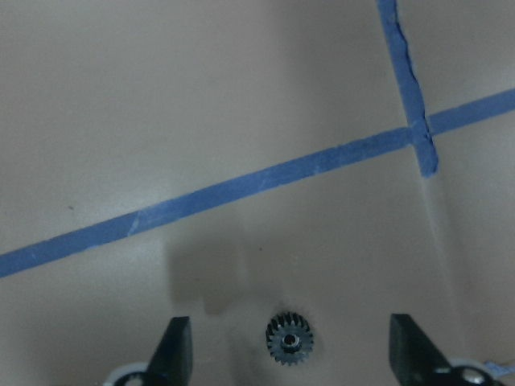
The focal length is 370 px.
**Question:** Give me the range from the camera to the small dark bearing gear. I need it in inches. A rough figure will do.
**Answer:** About 7 inches

